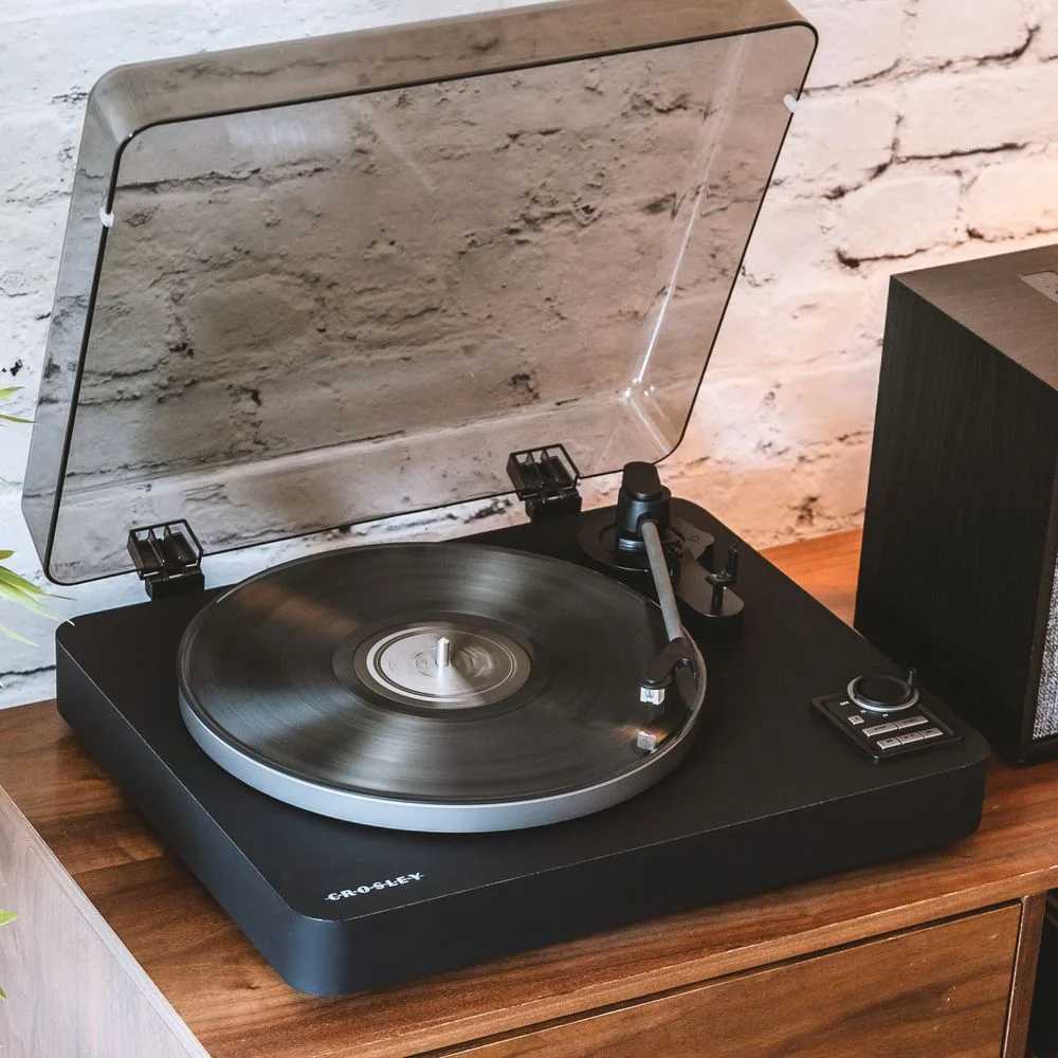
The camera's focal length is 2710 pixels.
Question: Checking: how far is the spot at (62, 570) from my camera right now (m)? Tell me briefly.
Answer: It's about 1.66 m away.

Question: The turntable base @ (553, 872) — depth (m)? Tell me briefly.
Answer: Maybe 1.43 m.

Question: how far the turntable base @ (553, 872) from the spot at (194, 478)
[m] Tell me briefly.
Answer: Roughly 0.41 m.

